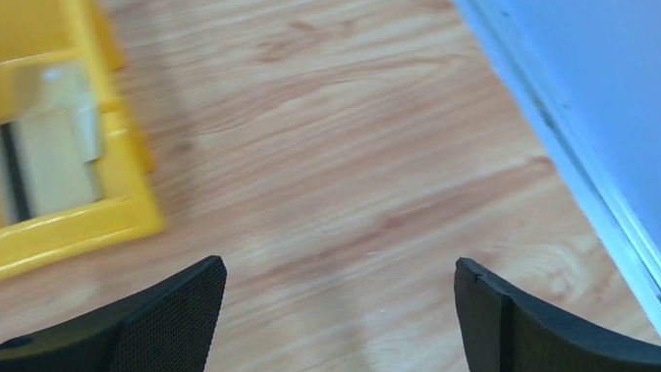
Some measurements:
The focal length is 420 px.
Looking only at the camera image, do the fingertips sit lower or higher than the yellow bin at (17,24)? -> Lower.
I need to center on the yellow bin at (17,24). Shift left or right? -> Left.
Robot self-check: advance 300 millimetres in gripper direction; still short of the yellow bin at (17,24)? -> No.
